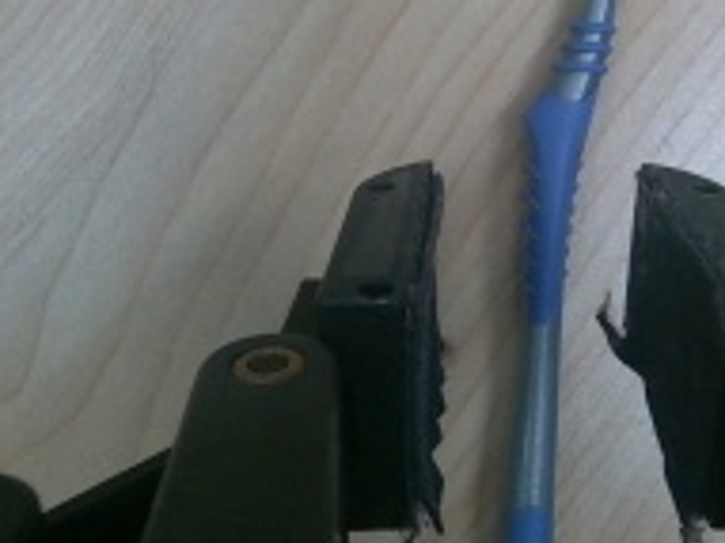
Find a toothbrush and give the pixel. If something is missing from the image, reply missing.
(x=578, y=55)
What distance separates the spot at pixel (x=36, y=32) from the camera? (in millimetres) A rough figure will do. Reply in plain English.
Its depth is about 148 mm.
